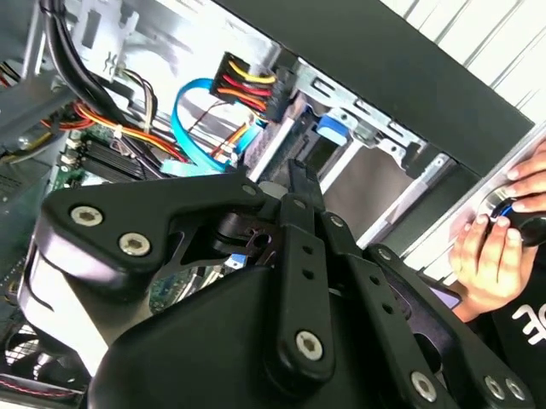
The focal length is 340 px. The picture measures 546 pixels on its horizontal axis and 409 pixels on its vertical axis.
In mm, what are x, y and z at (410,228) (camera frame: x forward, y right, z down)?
(202, 83, 16)

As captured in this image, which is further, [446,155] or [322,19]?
[446,155]

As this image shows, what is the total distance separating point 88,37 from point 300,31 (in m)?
0.182

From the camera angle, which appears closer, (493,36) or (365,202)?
(365,202)

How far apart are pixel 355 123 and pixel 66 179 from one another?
0.314 m

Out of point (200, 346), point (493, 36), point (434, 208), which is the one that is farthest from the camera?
point (493, 36)

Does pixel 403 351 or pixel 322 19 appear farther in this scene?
pixel 322 19

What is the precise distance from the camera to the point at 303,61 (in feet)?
0.502

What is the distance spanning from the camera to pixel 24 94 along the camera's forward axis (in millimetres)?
214

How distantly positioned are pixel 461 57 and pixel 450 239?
23.0 cm

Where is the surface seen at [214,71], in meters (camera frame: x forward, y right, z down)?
(0.313, -0.054, -0.123)

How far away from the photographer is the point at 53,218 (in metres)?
0.067

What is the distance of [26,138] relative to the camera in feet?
1.093

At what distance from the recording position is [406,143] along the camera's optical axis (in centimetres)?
17.7

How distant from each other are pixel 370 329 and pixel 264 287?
27 mm

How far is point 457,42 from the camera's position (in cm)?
30.7

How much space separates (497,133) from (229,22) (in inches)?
5.59

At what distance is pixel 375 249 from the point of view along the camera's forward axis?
0.124 meters

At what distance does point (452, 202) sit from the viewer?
0.628 feet

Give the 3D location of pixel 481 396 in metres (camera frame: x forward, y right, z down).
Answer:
(0.076, 0.048, 0.044)

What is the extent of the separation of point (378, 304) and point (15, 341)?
1.321ft

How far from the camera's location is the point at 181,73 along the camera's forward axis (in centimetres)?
31.4

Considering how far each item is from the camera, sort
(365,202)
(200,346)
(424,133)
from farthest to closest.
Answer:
1. (365,202)
2. (424,133)
3. (200,346)
